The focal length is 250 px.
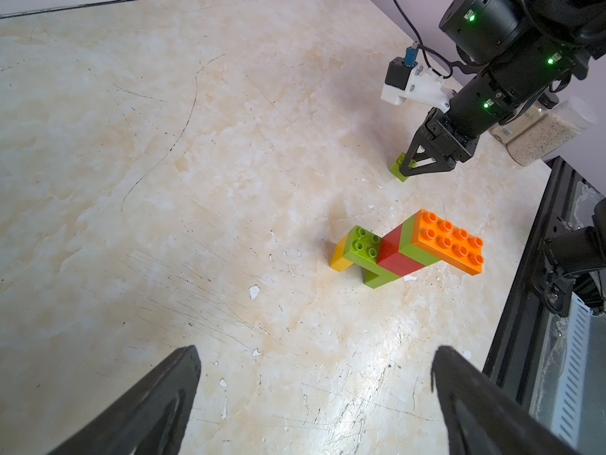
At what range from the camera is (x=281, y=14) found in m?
0.49

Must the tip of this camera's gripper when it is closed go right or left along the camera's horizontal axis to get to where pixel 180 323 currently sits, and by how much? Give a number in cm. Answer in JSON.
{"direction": "left", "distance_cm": 11.8}

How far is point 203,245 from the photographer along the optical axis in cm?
27.9

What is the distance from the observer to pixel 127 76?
13.17 inches

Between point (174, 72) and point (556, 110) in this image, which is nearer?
point (174, 72)

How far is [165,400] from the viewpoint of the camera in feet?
0.26

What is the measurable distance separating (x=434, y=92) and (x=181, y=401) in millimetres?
386

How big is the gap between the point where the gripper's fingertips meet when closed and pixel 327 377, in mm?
192

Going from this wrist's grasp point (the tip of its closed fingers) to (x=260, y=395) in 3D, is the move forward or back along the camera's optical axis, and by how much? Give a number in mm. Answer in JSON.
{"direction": "forward", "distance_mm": 145}

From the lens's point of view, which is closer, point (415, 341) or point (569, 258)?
point (415, 341)

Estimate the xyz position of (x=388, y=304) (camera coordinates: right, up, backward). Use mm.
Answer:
(105, -88, -313)

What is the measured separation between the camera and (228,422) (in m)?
0.23

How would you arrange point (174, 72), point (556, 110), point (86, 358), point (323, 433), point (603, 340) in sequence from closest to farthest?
point (86, 358)
point (323, 433)
point (174, 72)
point (603, 340)
point (556, 110)

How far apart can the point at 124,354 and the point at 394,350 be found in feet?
0.88

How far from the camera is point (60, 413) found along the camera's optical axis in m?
0.20

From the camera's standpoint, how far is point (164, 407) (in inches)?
3.18

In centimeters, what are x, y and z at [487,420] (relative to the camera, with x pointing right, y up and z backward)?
(4.9, -4.8, -6.8)

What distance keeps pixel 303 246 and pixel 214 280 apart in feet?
0.35

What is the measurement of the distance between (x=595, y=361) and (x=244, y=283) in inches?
20.31

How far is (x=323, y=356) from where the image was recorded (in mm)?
269

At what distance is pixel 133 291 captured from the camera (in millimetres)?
246

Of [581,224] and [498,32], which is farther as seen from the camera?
[581,224]

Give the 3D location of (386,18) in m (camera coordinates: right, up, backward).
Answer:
(0.211, 0.492, -0.616)

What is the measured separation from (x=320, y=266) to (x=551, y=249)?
1.343ft

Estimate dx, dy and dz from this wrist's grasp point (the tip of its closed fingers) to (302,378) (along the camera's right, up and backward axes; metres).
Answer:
(-0.004, -0.092, -0.159)

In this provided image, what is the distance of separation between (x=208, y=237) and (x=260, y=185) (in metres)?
0.09

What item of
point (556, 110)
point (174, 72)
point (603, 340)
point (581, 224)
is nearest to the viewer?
point (174, 72)
